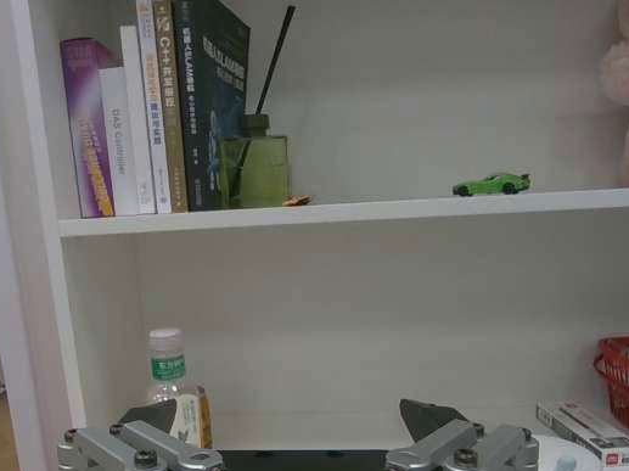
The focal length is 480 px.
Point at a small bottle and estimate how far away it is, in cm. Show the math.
Pixel: (253, 181)
Edges: (222, 161), (287, 161)
Span in pixels = 287 - 222 = 65 px
Real span ≈ 8.5 cm
Distance from the camera = focal length · real span / span in pixels = 480 · 8.5 / 65 = 62.8 cm
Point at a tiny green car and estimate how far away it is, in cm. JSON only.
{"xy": [507, 183], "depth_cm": 53.4}
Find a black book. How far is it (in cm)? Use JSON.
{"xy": [212, 37], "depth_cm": 57.9}
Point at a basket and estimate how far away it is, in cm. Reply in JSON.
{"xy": [623, 364], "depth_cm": 66.1}
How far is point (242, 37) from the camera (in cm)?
67.3
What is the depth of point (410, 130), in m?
0.711
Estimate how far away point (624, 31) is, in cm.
63.1
